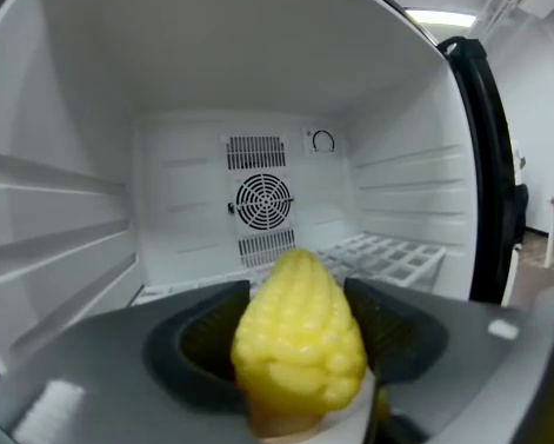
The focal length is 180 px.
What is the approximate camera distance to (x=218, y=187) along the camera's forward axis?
0.244 m

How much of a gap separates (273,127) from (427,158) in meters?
0.232

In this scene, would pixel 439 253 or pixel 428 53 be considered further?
pixel 439 253

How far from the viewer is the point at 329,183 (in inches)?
12.03

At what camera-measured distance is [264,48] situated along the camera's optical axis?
0.115 meters

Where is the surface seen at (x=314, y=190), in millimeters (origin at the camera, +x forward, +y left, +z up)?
(296, -65, 54)

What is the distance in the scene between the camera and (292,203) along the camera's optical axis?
11.08 inches

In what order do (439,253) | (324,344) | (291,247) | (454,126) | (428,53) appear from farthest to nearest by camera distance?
1. (291,247)
2. (439,253)
3. (454,126)
4. (428,53)
5. (324,344)

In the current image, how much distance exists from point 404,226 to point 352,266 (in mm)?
113

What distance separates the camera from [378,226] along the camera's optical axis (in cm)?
28.1

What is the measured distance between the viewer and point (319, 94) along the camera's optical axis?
0.204 meters

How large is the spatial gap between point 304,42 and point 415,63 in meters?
0.137

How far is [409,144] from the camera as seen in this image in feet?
0.627

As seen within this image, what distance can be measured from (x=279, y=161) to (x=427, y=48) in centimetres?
24.9

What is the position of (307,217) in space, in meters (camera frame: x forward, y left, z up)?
(0.298, -0.052, 0.007)

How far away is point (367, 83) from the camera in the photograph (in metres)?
0.170

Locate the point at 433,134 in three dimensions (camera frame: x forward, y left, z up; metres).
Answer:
(0.156, -0.197, 0.104)

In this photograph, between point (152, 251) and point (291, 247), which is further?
point (291, 247)

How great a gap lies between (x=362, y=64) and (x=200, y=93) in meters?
0.196

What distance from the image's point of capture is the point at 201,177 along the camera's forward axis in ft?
0.767

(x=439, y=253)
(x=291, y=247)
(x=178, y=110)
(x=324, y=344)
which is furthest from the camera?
(x=291, y=247)

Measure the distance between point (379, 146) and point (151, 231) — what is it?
0.363m

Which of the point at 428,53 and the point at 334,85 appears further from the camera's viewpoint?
the point at 334,85
